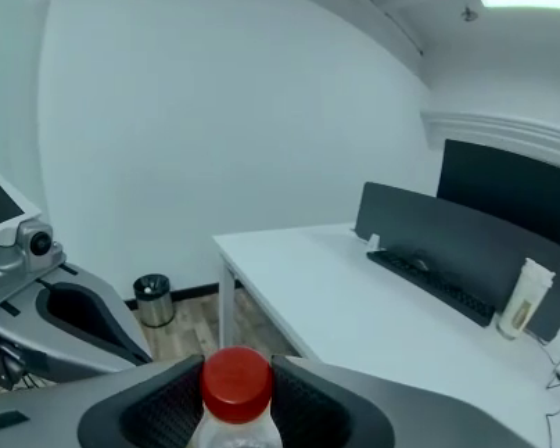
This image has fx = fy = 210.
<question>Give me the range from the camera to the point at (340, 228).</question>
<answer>108 cm.</answer>
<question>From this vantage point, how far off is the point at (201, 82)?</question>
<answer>117 cm.</answer>
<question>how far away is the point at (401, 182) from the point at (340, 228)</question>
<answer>211 cm.</answer>
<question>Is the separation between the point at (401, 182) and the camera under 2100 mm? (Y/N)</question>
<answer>N.</answer>
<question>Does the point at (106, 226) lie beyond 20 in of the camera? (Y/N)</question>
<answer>Y.</answer>
